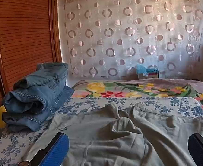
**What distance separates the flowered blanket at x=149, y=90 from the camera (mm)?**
1252

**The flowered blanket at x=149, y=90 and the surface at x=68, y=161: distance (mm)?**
1129

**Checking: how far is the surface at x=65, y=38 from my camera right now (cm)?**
241.2

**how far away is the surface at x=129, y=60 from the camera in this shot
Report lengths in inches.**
86.0

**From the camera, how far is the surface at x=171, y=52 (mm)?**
1947

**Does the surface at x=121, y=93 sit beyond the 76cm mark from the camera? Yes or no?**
yes

